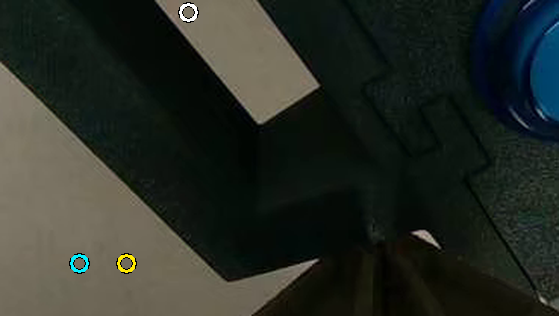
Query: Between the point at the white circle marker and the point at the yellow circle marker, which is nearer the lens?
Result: the point at the white circle marker
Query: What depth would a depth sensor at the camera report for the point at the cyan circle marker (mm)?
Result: 244mm
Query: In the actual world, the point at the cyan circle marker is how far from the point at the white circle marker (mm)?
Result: 105mm
